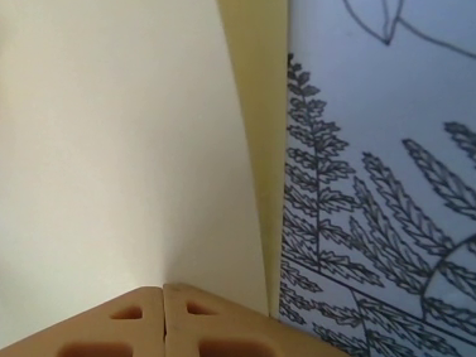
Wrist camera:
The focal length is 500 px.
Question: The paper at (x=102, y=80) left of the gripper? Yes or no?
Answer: yes

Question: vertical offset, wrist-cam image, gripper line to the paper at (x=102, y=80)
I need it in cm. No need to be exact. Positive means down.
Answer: -4

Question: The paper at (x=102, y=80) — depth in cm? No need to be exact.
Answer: 8

